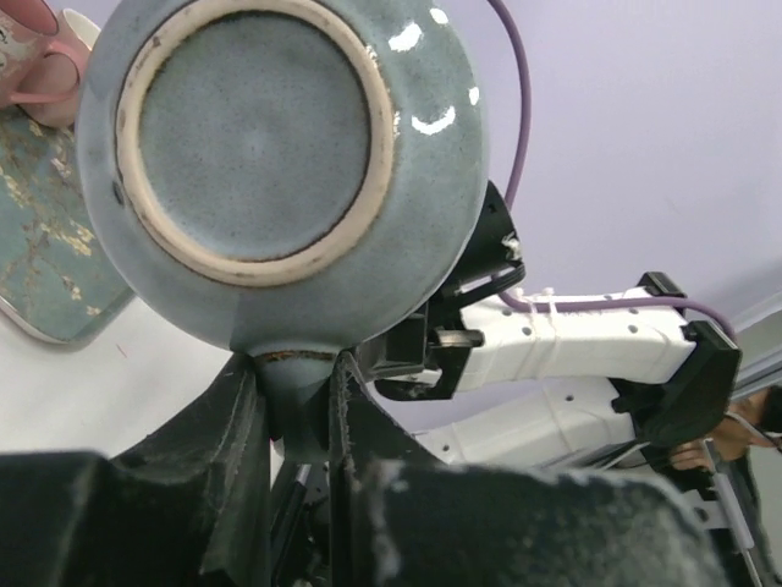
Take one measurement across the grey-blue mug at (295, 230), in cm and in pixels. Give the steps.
True size ~ 8.3 cm
Edges: (95, 230), (472, 230)
Size in the image = 472 - 95 = 377 px
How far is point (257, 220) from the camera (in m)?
0.108
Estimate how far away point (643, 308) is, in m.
0.404
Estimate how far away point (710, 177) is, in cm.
72.2
